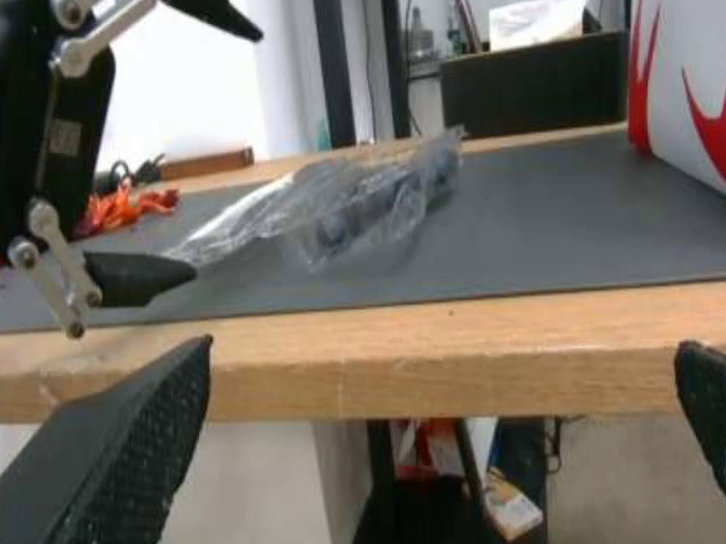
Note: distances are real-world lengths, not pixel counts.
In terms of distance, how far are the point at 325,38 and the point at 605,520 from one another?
988mm

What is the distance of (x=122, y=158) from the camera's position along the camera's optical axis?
1.03 meters

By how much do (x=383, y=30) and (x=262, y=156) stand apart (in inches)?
25.77

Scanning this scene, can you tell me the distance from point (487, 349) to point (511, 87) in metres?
0.55

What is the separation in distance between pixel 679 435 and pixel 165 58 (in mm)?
1393

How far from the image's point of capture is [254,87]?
946 millimetres

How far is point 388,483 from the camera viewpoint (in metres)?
1.29

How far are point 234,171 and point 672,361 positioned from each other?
0.79 metres

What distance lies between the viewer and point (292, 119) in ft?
3.49

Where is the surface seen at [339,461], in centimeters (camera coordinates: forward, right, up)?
(117.7, -4.7, -30.6)

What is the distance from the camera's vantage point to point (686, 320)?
20.5 centimetres

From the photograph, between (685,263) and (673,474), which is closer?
(685,263)

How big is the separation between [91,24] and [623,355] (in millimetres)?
216

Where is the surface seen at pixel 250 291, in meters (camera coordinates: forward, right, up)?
(0.327, -0.064, -0.009)

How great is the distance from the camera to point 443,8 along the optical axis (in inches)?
99.12

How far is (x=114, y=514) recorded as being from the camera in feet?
0.27

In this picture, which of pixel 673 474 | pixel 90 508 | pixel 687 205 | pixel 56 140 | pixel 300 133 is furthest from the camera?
pixel 673 474

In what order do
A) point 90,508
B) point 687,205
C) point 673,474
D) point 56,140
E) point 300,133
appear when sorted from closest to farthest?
1. point 90,508
2. point 56,140
3. point 687,205
4. point 300,133
5. point 673,474

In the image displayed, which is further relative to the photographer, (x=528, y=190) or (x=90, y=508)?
(x=528, y=190)

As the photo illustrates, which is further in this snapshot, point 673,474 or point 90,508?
point 673,474

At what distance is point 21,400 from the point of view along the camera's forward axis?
0.949ft

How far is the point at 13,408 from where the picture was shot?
0.29 meters

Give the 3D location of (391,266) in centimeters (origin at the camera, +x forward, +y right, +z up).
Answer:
(32.0, 1.7, 0.2)
